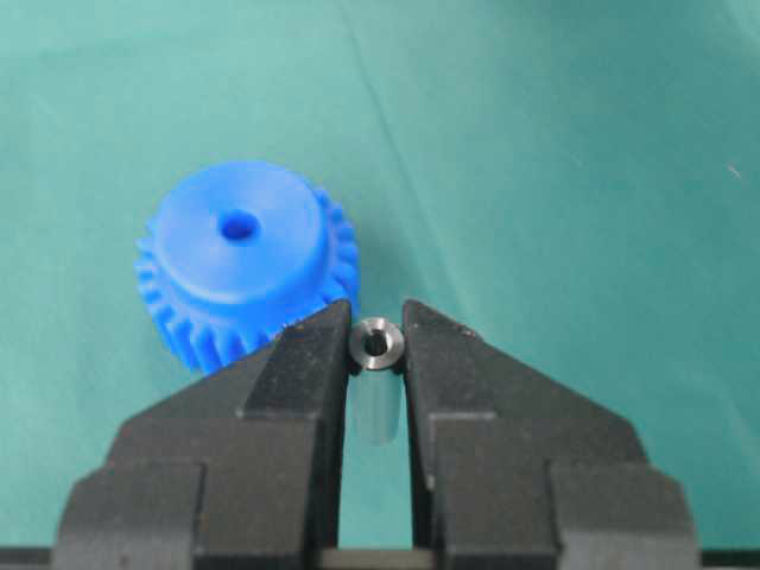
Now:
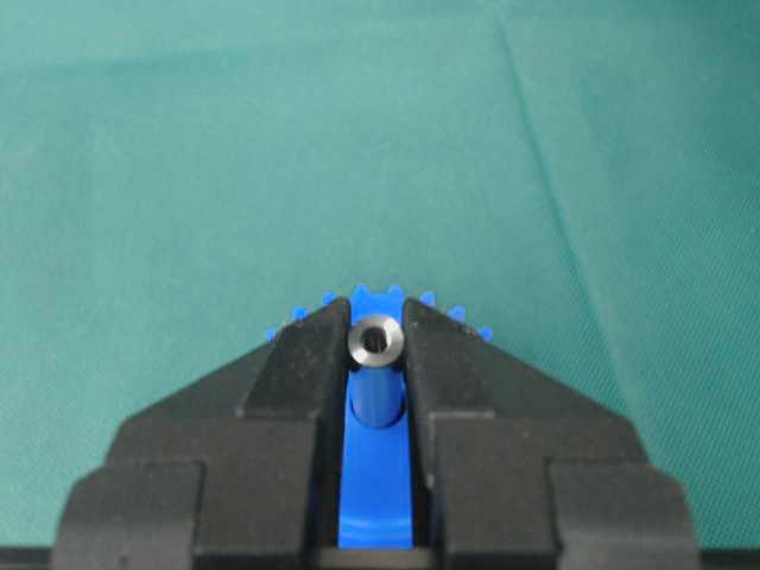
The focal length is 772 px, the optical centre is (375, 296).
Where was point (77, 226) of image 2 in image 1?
[21, 166]
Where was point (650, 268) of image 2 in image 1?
[459, 160]
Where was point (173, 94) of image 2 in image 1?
[93, 71]
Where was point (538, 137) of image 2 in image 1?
[375, 80]
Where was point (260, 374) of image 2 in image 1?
on the gripper
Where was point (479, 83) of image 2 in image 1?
[330, 47]
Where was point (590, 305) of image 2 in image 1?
[415, 188]
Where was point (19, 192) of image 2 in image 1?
out of view
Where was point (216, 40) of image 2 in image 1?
[126, 32]
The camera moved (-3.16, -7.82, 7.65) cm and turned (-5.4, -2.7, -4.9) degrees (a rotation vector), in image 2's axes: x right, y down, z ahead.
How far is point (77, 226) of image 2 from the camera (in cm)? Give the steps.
In image 1: (21, 166)
Lens distortion: small
With the camera's turn undone = (21, 166) rotated by (5.4, 2.7, 4.9) degrees = (72, 65)
Shift in y = 65 − 226 = -161 px
Pixels from centre = 65 − 296 = -231 px
Depth = (focal length × move down − pixels from centre × move ahead) / shift = (772 × (-7.82) − (-231) × 7.65) / (-161) = (-6037.04 − (-1767.15)) / (-161) = -4269.89 / (-161) = 26.5 cm
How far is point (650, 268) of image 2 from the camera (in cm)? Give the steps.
In image 1: (459, 160)
Lens distortion: small
With the camera's turn undone = (459, 160) rotated by (5.4, 2.7, 4.9) degrees = (513, 92)
Shift in y = 92 − 268 = -176 px
Pixels from centre = 92 − 296 = -204 px
Depth = (focal length × move down − pixels from centre × move ahead) / shift = (772 × (-7.82) − (-204) × 7.65) / (-176) = (-6037.04 − (-1560.6)) / (-176) = -4476.44 / (-176) = 25.4 cm
